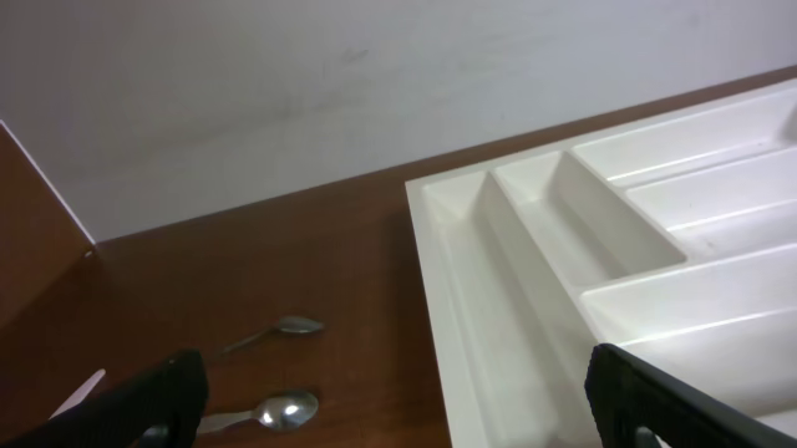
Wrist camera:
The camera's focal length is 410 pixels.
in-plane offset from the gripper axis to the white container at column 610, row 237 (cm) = right: 18.3, then down: 9.1
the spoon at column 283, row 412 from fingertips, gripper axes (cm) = left: 8.1, then down: 16.9, then forward: 12.3
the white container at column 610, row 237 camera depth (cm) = 34.9
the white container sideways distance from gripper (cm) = right: 18.3
